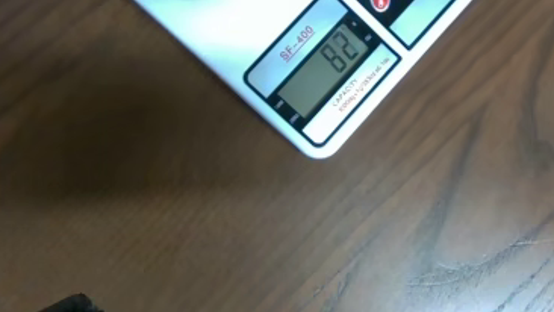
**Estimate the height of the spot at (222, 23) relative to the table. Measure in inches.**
~0.9 inches

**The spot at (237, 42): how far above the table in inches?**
~0.9 inches

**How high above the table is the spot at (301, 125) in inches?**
~0.7 inches

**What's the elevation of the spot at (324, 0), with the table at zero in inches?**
~0.9 inches

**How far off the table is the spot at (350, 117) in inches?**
~0.6 inches

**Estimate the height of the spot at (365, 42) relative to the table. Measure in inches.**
~0.7 inches

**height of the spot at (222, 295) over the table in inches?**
~0.0 inches

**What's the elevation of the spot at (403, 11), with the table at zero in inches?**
~0.7 inches

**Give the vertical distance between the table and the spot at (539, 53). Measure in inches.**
~0.0 inches

